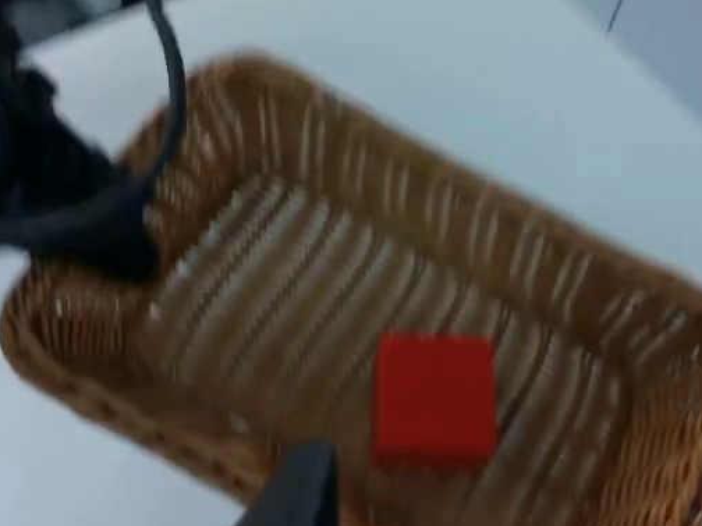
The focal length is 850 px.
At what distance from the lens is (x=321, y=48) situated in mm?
668

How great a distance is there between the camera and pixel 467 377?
0.47 m

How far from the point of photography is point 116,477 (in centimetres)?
50.1

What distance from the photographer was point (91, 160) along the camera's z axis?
373 mm

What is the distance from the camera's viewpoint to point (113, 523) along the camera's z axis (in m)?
0.49

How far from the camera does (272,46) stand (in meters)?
0.67

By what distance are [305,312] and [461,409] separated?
0.438 ft

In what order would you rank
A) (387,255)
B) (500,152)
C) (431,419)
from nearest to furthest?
(431,419) < (387,255) < (500,152)

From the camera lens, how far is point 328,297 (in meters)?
0.56

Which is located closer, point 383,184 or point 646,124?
point 383,184

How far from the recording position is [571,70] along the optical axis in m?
0.66

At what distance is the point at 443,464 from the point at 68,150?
268mm

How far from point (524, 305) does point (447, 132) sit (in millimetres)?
155

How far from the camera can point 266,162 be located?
0.59 m

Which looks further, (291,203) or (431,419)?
(291,203)

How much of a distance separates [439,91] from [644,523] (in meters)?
0.36

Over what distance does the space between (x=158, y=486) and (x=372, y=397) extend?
13.5 centimetres

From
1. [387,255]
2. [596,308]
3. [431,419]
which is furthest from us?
[387,255]

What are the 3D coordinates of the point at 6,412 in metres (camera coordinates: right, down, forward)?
(-0.206, 0.090, 0.519)

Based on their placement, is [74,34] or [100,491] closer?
[100,491]

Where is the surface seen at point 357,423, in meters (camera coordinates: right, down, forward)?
(0.004, 0.097, 0.512)

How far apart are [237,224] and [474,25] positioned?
26.3 centimetres

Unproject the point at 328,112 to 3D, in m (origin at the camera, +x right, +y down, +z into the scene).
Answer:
(-0.014, -0.092, 0.518)
